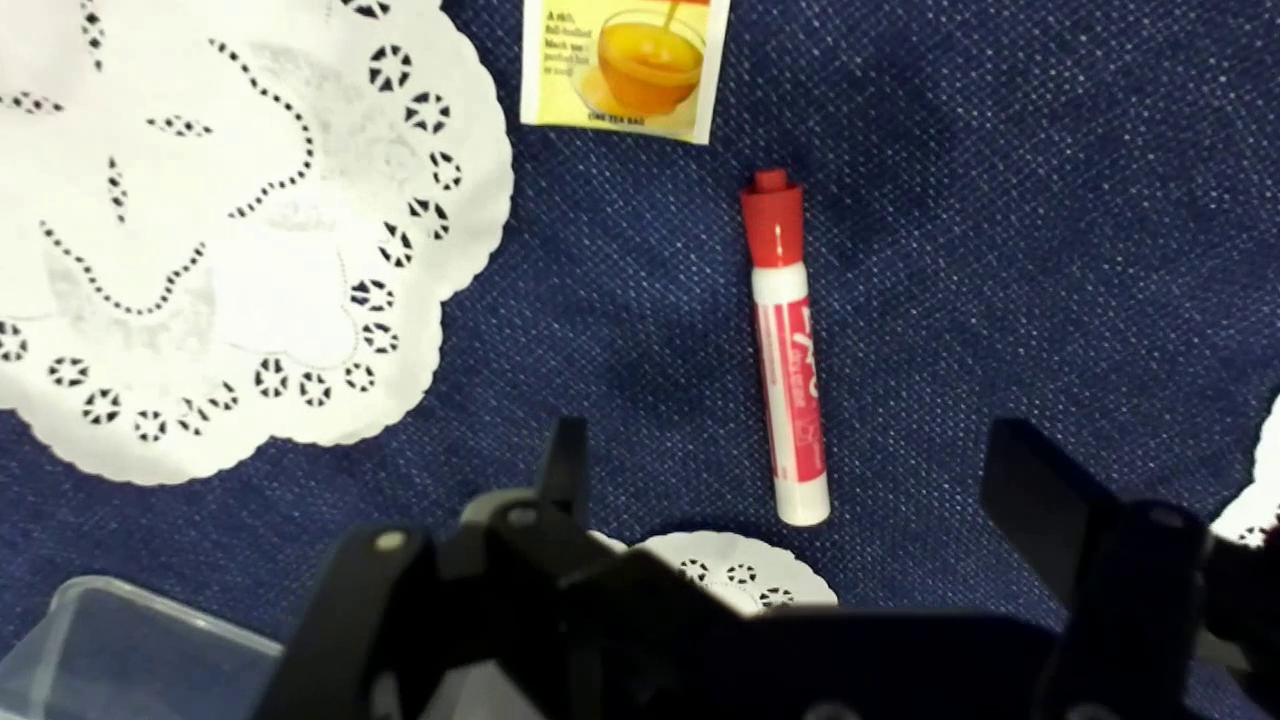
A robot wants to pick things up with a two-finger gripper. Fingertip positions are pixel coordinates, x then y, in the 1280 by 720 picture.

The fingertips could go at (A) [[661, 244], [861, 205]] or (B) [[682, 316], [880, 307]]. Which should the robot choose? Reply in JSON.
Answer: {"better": "B", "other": "off_balance"}

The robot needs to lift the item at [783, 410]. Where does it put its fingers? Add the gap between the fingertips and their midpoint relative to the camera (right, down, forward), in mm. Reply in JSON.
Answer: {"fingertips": [[725, 362], [844, 345]], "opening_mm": 39, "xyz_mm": [45, -2, 241]}

